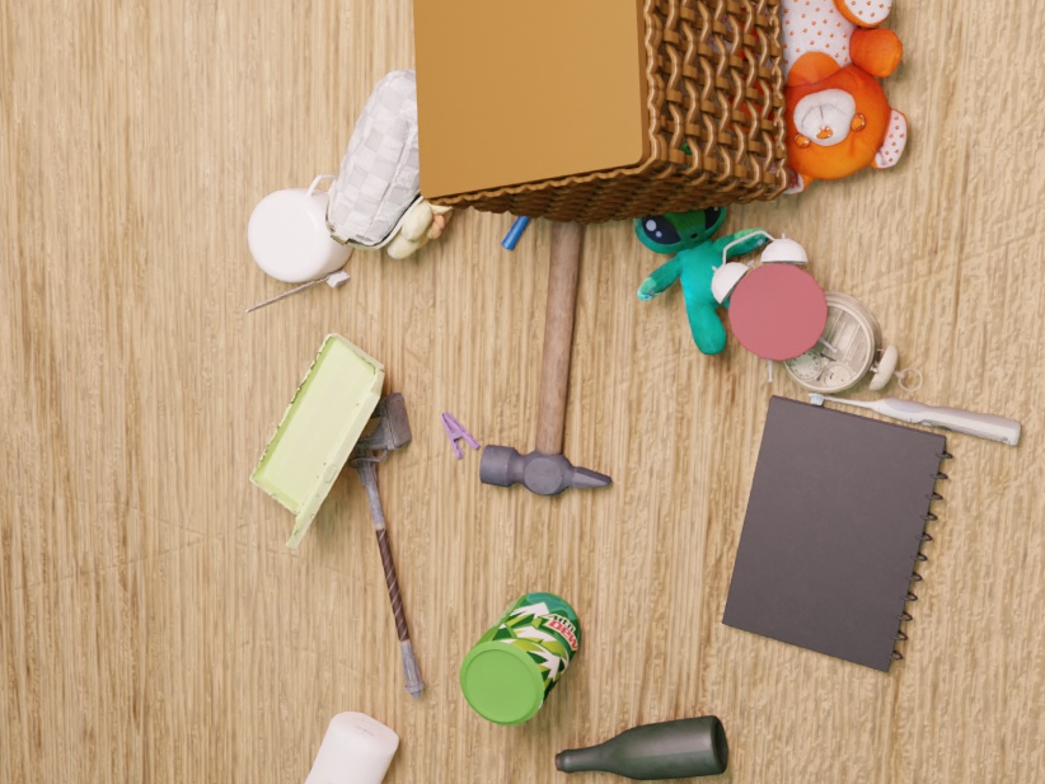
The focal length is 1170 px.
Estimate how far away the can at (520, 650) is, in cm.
113.1
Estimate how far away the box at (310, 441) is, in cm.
115.9
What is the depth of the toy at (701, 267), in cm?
107.0
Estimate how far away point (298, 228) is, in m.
1.14
